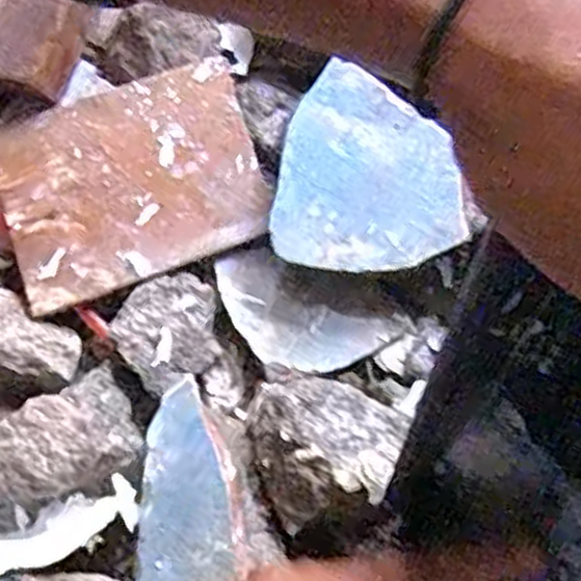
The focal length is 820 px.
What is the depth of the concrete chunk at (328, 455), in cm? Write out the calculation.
Endpoints: (246, 420), (411, 420)
Actual size: about 8.3 cm
Apparent size = 411 - 246 = 165 px
Depth = focal length * actual size / apparent size = 820 * 8.3 / 165 = 41.2 cm
